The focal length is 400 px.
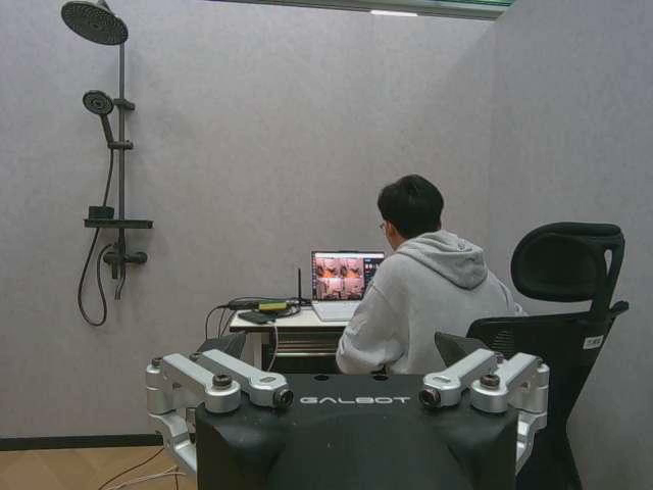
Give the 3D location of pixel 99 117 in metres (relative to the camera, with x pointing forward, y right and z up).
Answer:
(1.903, -1.070, 0.624)

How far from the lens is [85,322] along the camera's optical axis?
6.385 feet

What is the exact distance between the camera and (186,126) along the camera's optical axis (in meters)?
1.943

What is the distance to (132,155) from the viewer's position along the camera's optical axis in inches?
75.88

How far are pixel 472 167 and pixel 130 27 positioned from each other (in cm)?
183.4

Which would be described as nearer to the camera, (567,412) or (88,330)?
(567,412)

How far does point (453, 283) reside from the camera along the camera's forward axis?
1.065 m

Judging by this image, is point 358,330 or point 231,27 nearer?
point 358,330

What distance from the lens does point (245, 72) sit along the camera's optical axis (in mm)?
1956

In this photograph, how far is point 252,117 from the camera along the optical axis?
1.971m

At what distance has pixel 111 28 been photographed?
5.114 feet

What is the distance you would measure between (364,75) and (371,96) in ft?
0.368

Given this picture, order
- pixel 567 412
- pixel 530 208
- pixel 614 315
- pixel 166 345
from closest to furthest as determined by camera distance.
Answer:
pixel 614 315 < pixel 567 412 < pixel 530 208 < pixel 166 345

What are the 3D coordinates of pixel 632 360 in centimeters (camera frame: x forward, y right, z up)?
(123.3, 96.0, -35.1)

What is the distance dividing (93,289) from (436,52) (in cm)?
208.8

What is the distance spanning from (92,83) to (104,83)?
0.056 m

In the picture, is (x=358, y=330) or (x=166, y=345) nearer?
(x=358, y=330)

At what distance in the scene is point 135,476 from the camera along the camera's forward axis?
177.5cm

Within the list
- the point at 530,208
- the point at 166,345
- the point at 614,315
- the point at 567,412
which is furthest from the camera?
the point at 166,345

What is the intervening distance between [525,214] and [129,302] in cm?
191.4

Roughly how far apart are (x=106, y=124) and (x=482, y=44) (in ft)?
6.208

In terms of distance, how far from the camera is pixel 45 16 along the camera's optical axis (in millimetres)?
1857

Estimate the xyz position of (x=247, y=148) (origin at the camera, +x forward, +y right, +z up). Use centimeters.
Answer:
(197.7, -37.1, 49.2)
